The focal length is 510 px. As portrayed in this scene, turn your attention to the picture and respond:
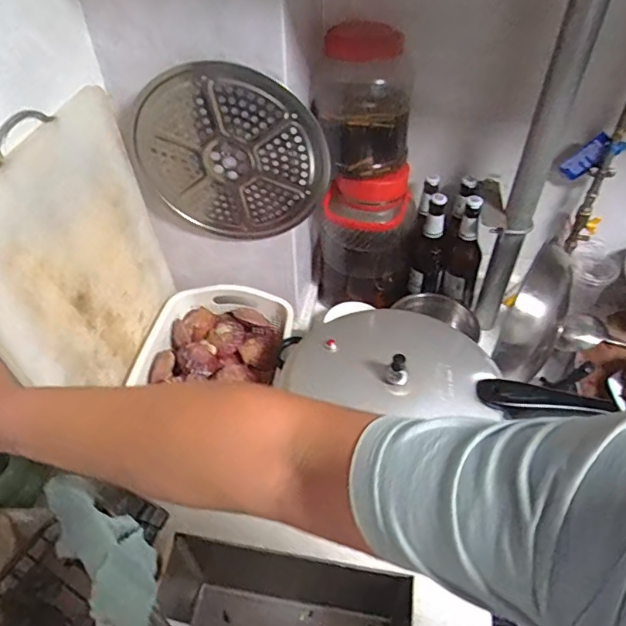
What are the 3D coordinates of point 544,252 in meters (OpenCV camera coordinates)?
(0.361, -0.095, 0.798)

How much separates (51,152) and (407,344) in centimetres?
50.4

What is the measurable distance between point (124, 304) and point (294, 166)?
327 mm

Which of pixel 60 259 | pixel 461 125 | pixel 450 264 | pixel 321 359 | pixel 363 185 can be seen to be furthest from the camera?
pixel 461 125

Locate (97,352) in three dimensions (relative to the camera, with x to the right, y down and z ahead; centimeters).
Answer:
(-30.0, 5.5, 71.2)

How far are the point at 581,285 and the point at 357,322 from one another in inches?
20.59

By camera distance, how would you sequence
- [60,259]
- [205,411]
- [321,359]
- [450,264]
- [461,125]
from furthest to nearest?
[461,125]
[450,264]
[321,359]
[60,259]
[205,411]

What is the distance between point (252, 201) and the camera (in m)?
0.790

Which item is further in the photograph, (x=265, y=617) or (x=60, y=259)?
(x=265, y=617)

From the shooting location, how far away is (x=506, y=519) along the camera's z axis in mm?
259

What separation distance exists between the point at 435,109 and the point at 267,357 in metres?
0.614

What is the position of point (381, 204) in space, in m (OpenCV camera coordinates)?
(0.116, -0.183, 0.863)

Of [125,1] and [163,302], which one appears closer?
[125,1]

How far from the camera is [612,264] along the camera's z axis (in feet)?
3.421

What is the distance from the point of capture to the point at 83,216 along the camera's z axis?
663mm

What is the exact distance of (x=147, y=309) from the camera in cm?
83.8

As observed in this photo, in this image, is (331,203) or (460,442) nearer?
(460,442)

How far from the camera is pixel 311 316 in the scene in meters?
1.038

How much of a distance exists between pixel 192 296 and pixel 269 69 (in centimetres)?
41.4

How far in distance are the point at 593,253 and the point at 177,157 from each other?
808mm

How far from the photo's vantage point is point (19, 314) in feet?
1.832

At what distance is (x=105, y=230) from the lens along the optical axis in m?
0.712

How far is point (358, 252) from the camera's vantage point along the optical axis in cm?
92.4
